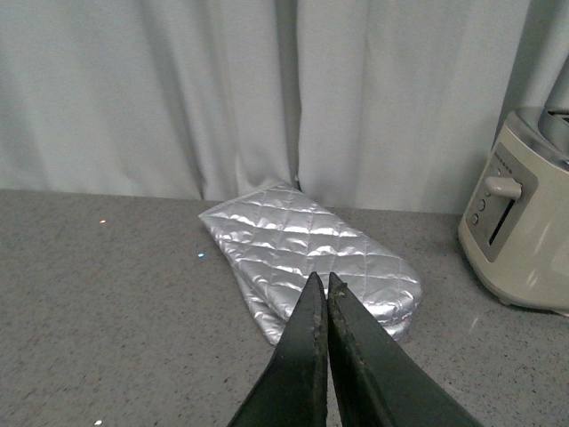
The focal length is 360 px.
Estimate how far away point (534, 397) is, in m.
0.318
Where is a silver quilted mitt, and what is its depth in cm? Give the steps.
Position in the image: (276, 235)
Edges: (247, 304), (368, 238)
Apparent size = √((368 - 247)² + (304 - 238)²) = 138 px
Physical size ≈ 16.1 cm
Distance = focal length × physical size / apparent size = 360 × 16.1 / 138 = 42.0 cm
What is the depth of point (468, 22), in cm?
38.2
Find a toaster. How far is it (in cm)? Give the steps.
Position in the image: (514, 221)
Edges: (513, 111), (513, 303)
Apparent size = 303 - 111 = 192 px
Physical size ≈ 20.7 cm
Distance = focal length × physical size / apparent size = 360 × 20.7 / 192 = 38.8 cm
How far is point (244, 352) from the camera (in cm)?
34.5
